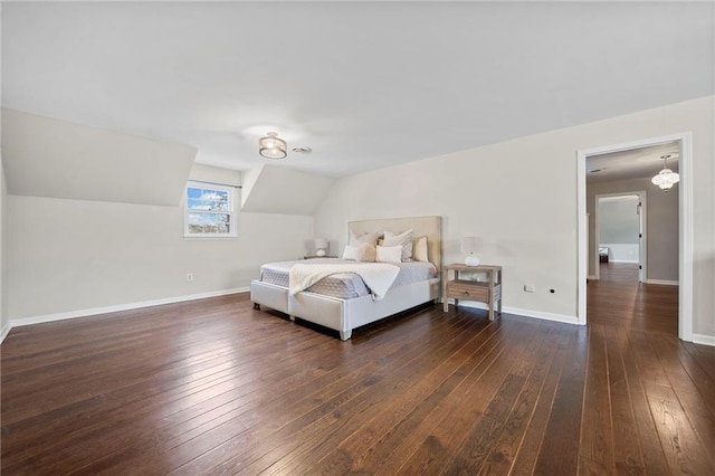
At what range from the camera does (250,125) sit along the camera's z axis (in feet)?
10.2

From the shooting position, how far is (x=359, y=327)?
10.6ft

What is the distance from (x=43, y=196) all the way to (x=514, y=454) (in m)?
5.43

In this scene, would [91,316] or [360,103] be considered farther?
[91,316]

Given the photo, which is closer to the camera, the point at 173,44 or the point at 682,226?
the point at 173,44

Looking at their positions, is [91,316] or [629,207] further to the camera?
[629,207]

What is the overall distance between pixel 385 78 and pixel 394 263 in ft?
8.20

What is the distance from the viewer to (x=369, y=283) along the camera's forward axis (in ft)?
9.98

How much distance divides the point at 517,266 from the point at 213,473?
369cm

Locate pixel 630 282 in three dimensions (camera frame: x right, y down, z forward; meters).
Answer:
(6.04, 0.97, 6.00)

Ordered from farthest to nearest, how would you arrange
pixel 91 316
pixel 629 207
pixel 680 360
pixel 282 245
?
pixel 629 207, pixel 282 245, pixel 91 316, pixel 680 360

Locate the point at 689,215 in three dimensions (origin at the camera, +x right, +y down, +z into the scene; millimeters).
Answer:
(3175, -219, 2596)

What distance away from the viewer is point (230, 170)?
203 inches

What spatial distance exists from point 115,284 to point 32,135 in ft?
6.68

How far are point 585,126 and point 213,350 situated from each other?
465cm

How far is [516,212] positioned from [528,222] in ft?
0.64

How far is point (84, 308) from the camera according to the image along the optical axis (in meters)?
3.69

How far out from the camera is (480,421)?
153cm

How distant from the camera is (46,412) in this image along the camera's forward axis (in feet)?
5.40

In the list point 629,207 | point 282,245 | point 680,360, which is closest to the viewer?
point 680,360

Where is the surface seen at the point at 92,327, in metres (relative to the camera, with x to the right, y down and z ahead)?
(-3.12, 1.06, 3.19)

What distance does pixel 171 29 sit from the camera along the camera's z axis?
5.46 ft

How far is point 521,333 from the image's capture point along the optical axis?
2.91 meters
